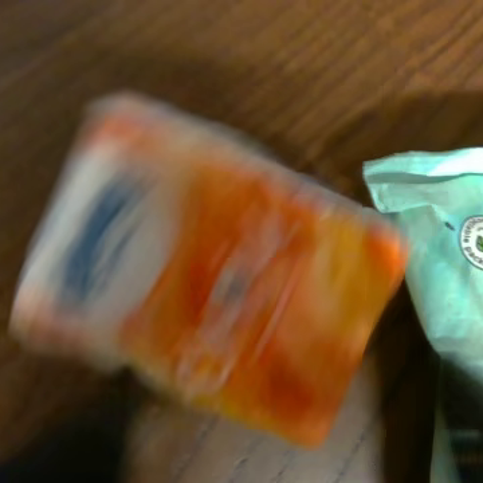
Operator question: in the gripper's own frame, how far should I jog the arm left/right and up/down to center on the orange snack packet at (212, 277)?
Left 1.2 cm, up 2.7 cm
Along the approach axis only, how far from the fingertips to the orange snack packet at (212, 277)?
0.7 cm
